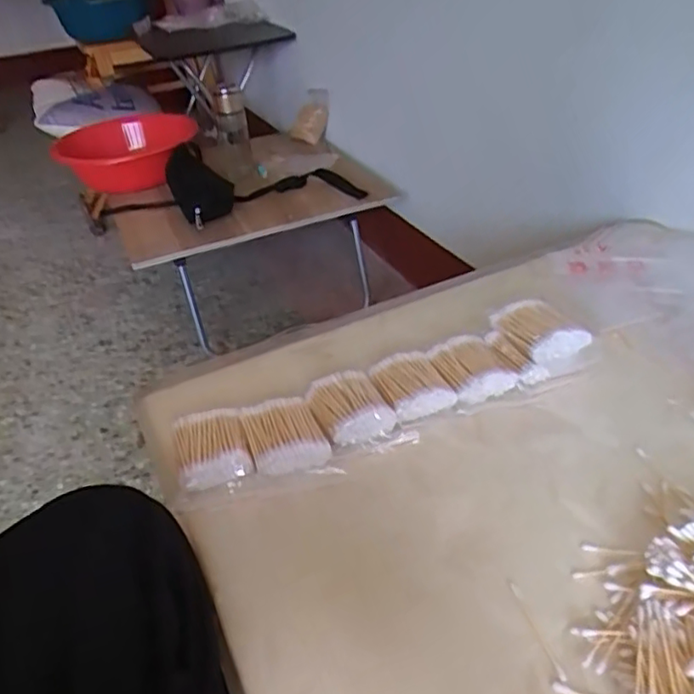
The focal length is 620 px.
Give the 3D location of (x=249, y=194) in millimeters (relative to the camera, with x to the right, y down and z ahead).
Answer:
(-216, -339, 1371)

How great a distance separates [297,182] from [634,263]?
910 millimetres

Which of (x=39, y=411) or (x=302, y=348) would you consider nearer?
(x=302, y=348)

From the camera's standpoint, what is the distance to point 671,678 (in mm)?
348

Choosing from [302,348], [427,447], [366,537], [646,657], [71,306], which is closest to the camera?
[646,657]

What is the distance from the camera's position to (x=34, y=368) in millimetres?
1431

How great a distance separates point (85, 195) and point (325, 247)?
1.229 meters

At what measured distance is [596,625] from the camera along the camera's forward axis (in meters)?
0.401

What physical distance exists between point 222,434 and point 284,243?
3.358 feet

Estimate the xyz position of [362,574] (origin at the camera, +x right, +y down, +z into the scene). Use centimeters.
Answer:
(1.1, 16.4, 44.6)

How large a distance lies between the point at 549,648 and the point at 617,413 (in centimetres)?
23.2

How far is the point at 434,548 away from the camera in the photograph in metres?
0.459

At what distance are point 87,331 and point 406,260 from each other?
812 millimetres

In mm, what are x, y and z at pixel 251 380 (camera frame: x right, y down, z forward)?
(-99, 35, 642)

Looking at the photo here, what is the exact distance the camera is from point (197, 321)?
4.772ft

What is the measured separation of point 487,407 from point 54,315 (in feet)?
4.588

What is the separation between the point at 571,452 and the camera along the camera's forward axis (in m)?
0.521

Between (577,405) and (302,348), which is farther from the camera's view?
(302,348)

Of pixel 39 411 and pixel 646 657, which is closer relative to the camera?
pixel 646 657

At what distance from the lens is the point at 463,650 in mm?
401

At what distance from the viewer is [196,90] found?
7.271ft

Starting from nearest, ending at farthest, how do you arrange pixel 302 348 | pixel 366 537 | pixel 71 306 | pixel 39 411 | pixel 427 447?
1. pixel 366 537
2. pixel 427 447
3. pixel 302 348
4. pixel 39 411
5. pixel 71 306

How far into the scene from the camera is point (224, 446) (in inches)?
20.29
